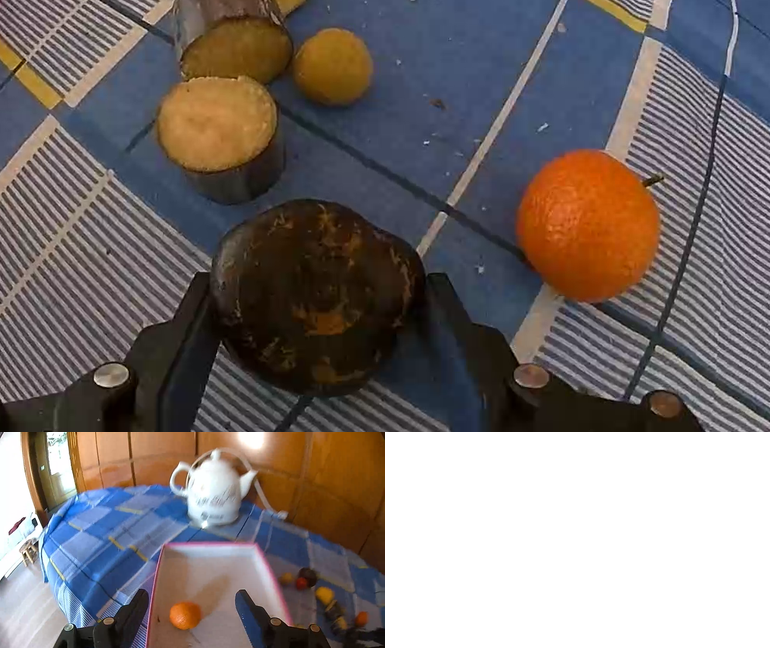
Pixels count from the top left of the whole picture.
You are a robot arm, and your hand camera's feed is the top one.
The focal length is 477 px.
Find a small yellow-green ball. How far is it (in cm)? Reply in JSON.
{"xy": [332, 65], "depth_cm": 13.8}
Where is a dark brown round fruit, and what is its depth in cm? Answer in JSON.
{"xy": [318, 298], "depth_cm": 10.3}
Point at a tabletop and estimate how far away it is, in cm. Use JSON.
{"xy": [679, 4], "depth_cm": 15.5}
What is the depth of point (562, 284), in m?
0.104
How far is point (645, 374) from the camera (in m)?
0.104
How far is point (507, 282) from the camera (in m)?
0.123
